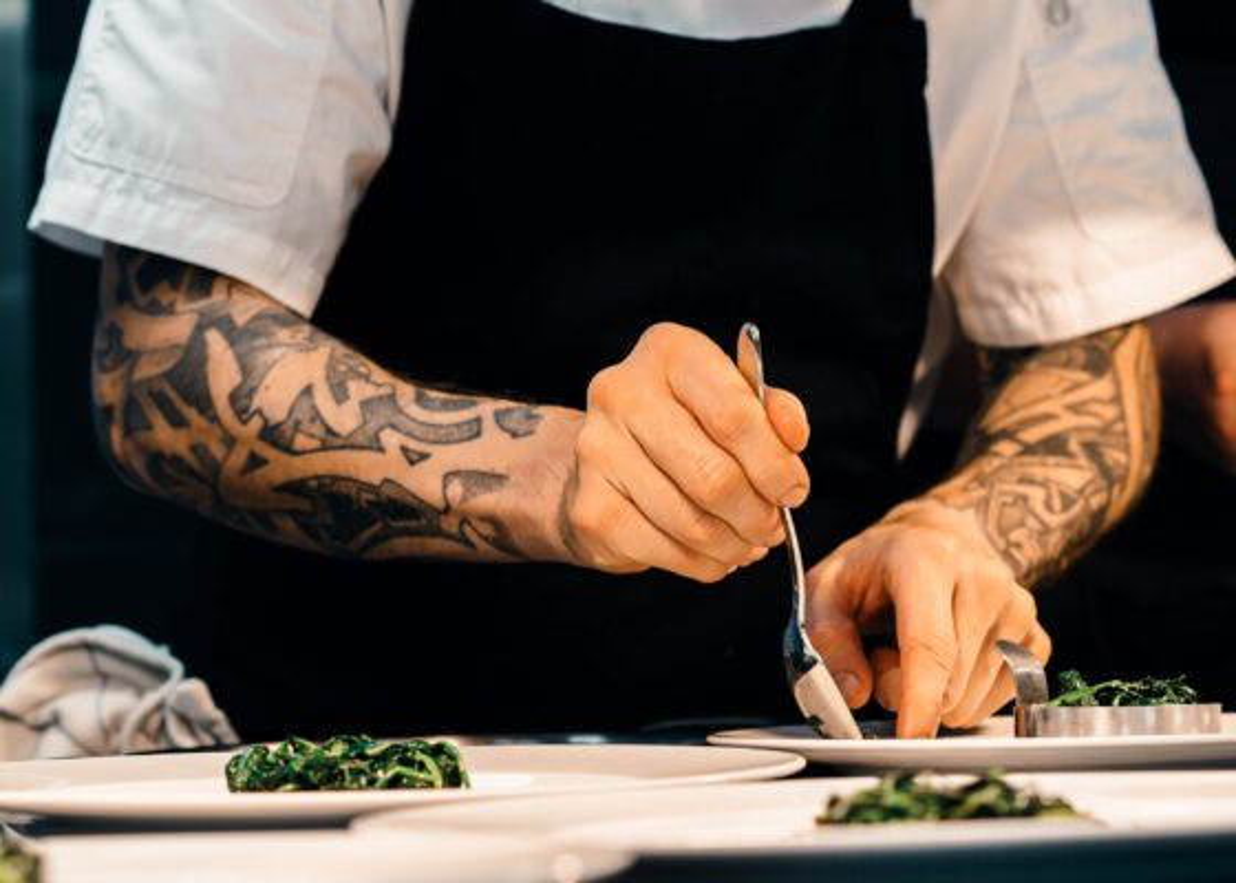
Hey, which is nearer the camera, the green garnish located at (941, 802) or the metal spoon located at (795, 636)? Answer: Looks like the green garnish.
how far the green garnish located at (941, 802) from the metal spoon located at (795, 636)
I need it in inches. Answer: Roughly 15.8 inches.
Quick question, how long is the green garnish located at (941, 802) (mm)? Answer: Looks like 82 millimetres.
